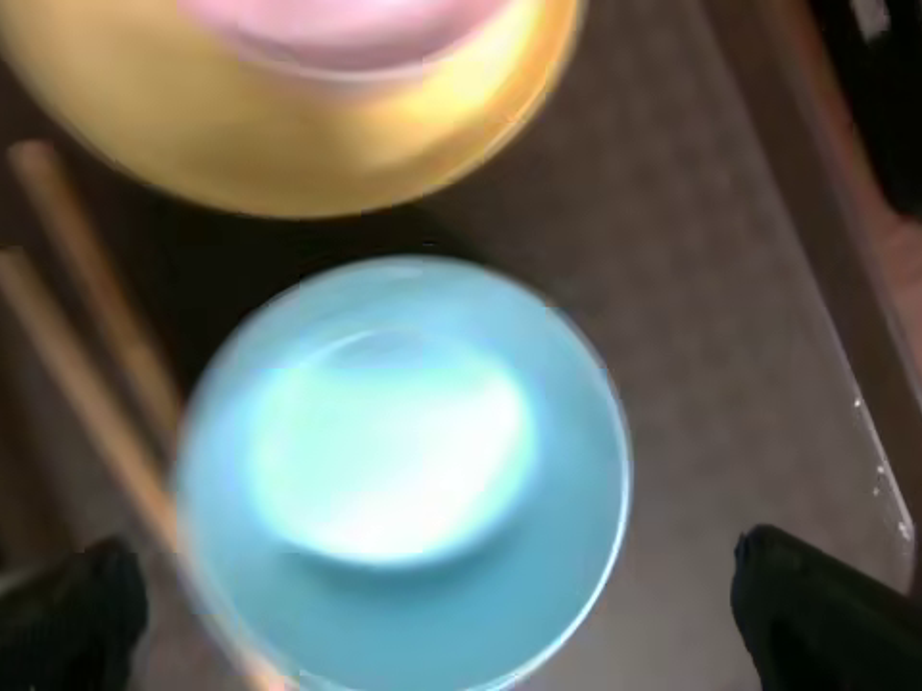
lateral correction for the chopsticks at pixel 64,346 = left
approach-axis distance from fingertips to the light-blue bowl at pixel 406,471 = 3.8 in
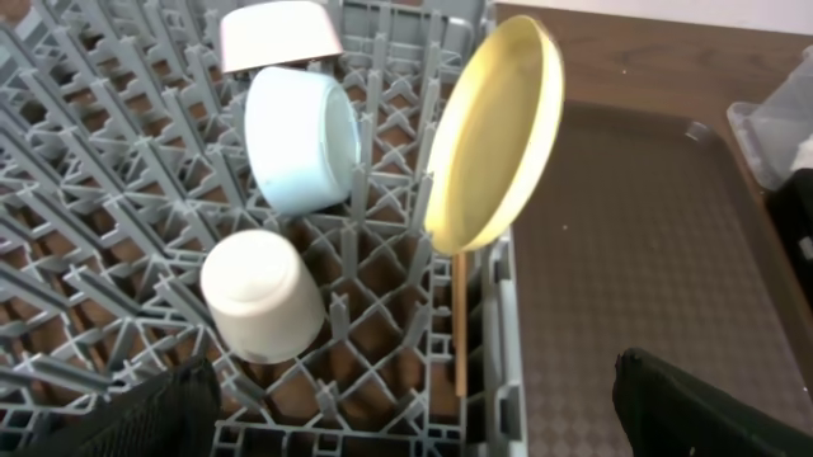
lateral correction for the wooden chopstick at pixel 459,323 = right
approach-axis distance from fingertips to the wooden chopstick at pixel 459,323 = 7.6 in
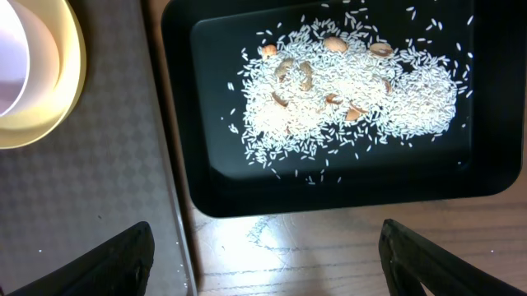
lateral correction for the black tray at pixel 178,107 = left
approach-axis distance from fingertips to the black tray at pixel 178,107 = 6.0 in
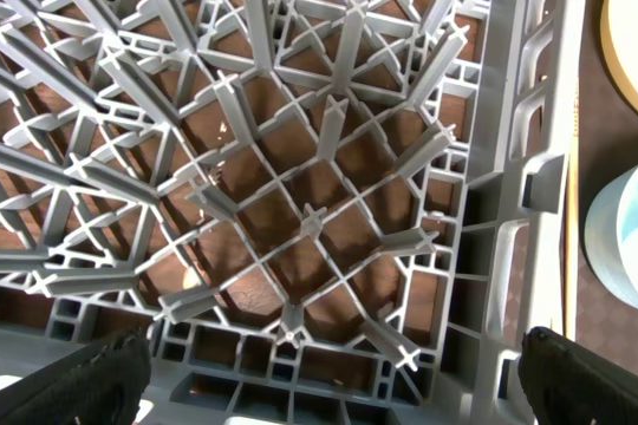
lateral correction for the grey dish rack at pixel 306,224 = left
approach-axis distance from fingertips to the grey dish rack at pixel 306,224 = 5.2 in
